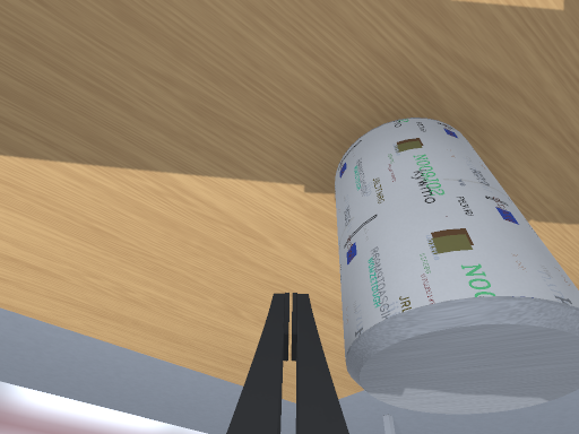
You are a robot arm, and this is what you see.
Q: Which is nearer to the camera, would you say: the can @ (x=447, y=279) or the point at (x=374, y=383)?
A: the can @ (x=447, y=279)
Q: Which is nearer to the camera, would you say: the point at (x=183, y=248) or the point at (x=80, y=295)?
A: the point at (x=183, y=248)
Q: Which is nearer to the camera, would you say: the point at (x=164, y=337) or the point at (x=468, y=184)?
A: the point at (x=468, y=184)
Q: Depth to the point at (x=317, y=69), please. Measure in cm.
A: around 14 cm
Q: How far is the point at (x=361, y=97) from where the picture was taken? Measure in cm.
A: around 15 cm
